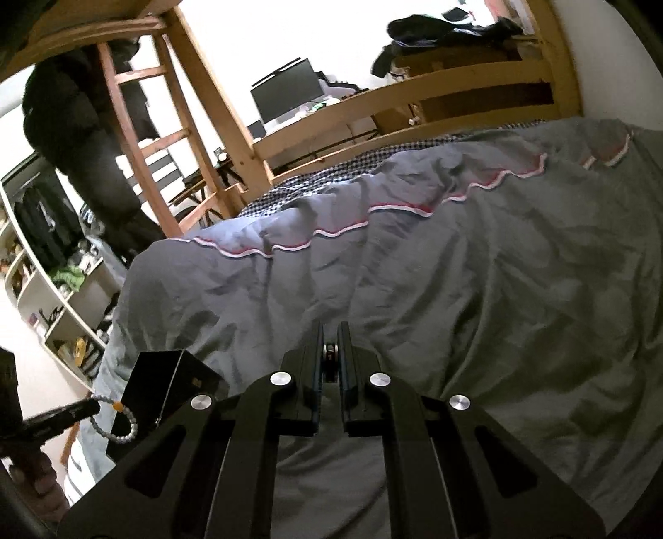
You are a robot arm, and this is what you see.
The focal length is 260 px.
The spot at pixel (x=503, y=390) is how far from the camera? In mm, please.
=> Around 143 mm.
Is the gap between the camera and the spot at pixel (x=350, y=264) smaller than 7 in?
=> No.
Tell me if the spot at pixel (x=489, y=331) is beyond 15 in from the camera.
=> No.
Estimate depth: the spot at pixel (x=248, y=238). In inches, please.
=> Around 18.9 in.
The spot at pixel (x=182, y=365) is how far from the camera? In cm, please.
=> Around 23.4 cm.
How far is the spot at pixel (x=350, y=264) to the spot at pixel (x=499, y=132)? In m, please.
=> Around 0.393 m.
